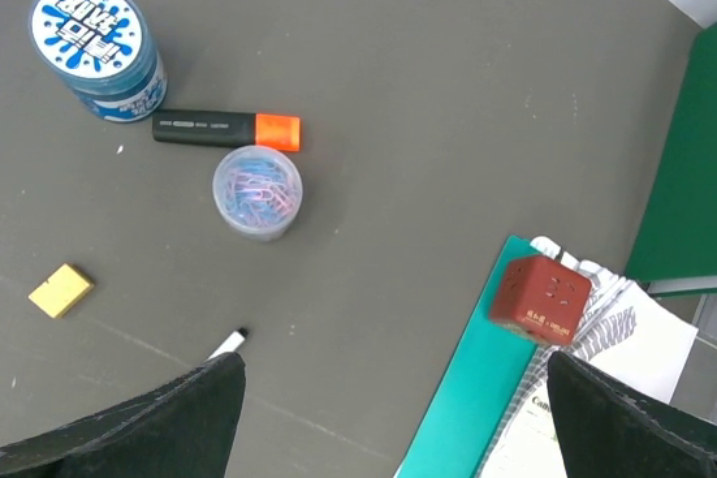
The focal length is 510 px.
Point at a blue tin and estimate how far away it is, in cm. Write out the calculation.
Pixel: (95, 41)
Edges: (65, 82), (140, 13)
Apparent span = sqrt((140 - 65)**2 + (82 - 13)**2) = 102 px
True span ~ 6.2 cm
Distance from the camera = focal length * true span / apparent span = 510 * 6.2 / 102 = 31.0 cm
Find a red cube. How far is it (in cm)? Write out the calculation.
Pixel: (539, 297)
Edges: (502, 281), (582, 316)
Apparent span = sqrt((582 - 502)**2 + (316 - 281)**2) = 87 px
True span ~ 6.9 cm
Distance from the camera = focal length * true span / apparent span = 510 * 6.9 / 87 = 40.4 cm
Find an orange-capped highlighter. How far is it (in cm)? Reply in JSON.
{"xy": [225, 128], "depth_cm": 37.7}
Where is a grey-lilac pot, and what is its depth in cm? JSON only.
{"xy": [257, 192], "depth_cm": 34.8}
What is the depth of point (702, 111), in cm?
46.7
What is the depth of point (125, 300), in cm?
36.7
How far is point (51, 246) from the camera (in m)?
0.356
